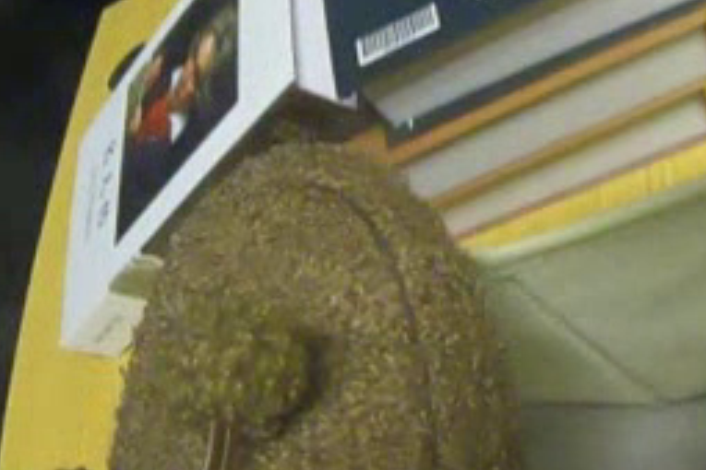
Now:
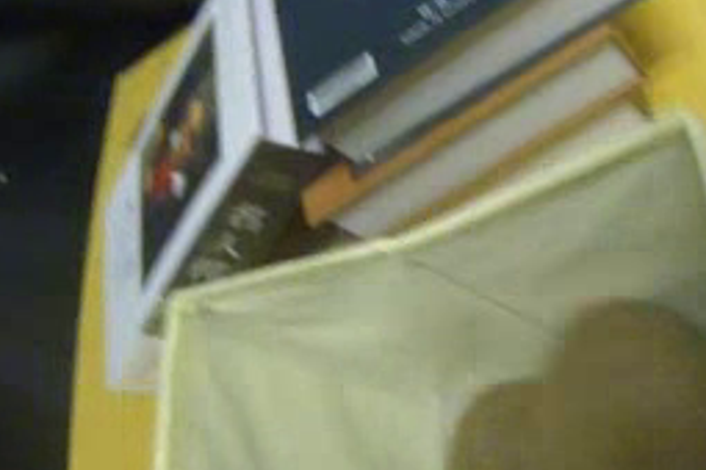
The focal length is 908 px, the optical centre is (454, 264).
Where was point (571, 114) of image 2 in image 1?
[640, 104]
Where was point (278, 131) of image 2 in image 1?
[312, 78]
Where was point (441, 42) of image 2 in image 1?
[520, 3]
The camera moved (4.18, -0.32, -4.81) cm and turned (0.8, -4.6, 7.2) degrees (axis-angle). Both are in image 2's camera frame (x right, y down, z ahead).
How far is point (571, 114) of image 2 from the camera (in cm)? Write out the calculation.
In image 1: (640, 104)
Lens distortion: too large to triangulate
Depth ~ 40.2 cm
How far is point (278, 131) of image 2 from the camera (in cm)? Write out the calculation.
In image 1: (312, 78)
Lens distortion: too large to triangulate
Depth ~ 41.1 cm
